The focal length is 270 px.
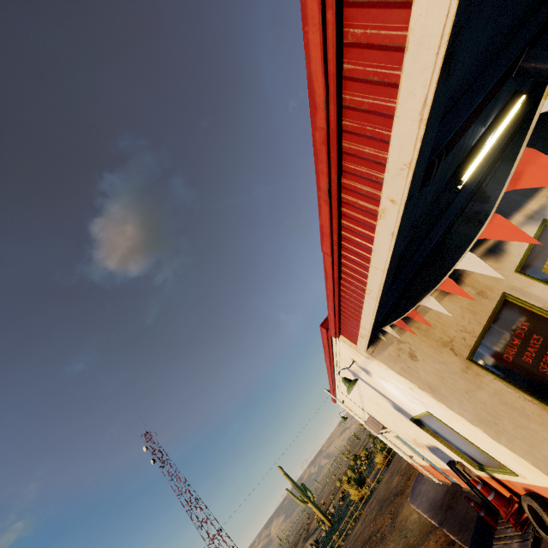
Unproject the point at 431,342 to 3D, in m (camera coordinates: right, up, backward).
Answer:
(3.07, -1.34, -5.33)

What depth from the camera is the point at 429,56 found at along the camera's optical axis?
1.38 meters

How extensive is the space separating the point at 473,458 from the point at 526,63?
7.18 m

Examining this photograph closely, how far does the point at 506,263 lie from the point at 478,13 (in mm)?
5319

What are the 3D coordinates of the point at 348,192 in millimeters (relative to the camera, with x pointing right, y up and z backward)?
(678, 748, -2508)

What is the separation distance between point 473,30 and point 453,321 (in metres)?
4.76

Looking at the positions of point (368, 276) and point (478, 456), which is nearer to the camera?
point (368, 276)

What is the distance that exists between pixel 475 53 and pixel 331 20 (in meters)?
2.08

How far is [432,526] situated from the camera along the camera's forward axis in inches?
366

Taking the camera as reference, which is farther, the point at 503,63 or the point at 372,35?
the point at 503,63

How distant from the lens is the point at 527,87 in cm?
696

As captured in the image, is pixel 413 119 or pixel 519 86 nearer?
pixel 413 119

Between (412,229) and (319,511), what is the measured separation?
45.5 metres

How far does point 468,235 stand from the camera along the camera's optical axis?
6414mm

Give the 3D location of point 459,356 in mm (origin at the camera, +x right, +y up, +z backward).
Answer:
(3459, -1542, -5113)

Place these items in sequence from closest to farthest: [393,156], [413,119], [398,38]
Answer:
[398,38], [413,119], [393,156]

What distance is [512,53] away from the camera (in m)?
3.17

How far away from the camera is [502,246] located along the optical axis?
6.10 meters

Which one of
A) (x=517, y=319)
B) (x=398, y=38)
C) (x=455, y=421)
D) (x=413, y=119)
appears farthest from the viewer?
(x=517, y=319)

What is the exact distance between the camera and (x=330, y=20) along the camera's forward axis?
4.95 feet

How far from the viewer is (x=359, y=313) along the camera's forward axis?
4.33 m

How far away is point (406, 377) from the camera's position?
5105 millimetres

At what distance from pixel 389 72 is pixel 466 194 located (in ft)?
21.9
